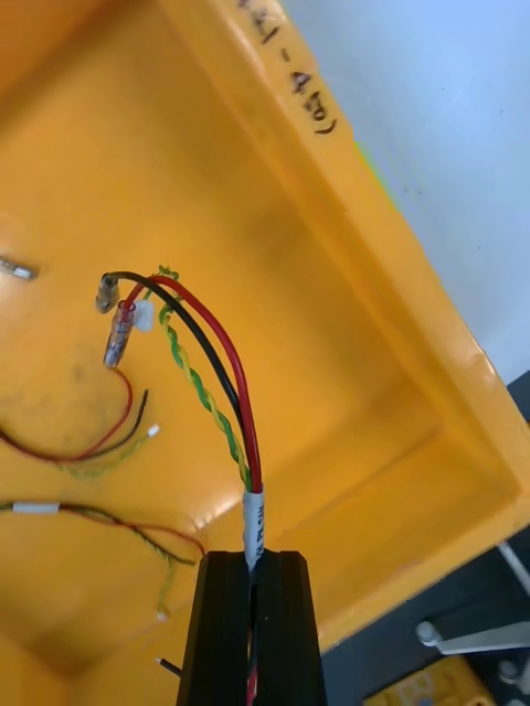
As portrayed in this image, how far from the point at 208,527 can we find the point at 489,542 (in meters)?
0.152

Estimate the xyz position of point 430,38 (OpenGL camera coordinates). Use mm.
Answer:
(79, 142, -195)

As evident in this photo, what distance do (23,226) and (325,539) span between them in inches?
8.95

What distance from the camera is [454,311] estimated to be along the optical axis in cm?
16.4

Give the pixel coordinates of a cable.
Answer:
(225, 375)

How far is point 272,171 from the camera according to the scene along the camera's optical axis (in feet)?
0.667

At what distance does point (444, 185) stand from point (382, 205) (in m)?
0.092

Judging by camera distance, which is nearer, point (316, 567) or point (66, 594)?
point (316, 567)

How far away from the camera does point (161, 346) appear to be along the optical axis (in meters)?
0.224

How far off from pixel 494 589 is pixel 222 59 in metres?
1.894

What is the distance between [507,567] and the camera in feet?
4.992

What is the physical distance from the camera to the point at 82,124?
0.617 ft

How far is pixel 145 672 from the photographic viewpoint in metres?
0.262

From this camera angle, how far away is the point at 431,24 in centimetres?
19.3

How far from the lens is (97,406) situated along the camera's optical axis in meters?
0.230

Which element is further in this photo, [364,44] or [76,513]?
[76,513]

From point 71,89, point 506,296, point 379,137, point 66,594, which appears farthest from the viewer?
point 66,594

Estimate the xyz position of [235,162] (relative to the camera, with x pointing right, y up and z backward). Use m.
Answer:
(-0.009, 0.088, -0.200)
